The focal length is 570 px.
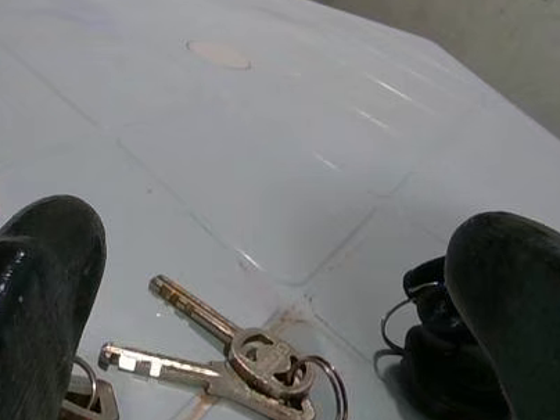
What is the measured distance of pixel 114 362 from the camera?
14.6 cm

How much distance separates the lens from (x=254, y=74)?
1.307 feet

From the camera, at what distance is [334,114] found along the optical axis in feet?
1.271

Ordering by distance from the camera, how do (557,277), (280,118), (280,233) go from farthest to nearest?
1. (280,118)
2. (280,233)
3. (557,277)

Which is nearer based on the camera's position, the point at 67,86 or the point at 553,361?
the point at 553,361

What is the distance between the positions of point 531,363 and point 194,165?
0.184m

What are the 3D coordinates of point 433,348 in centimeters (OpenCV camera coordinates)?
(4.7, 4.2, 17.8)

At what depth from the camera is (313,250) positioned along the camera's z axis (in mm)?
228

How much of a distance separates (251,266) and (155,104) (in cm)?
12.6

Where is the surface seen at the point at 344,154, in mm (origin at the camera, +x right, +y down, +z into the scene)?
(37, -32, 328)

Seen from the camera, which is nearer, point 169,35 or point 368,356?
point 368,356

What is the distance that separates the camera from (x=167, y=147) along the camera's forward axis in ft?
0.824

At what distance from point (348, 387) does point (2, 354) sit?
130 millimetres

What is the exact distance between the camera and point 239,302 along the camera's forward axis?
0.185 m

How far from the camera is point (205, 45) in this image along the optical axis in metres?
0.420

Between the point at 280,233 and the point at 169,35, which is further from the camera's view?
the point at 169,35

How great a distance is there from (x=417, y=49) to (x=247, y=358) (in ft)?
2.283

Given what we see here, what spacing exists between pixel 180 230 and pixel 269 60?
10.83 inches

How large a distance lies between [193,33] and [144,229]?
0.276 meters

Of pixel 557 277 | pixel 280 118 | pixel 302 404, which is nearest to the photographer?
pixel 557 277

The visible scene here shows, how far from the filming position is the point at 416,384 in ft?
0.588

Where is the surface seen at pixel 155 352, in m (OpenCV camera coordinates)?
(-0.034, 0.039, 0.154)

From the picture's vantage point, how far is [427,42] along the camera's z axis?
2.720ft
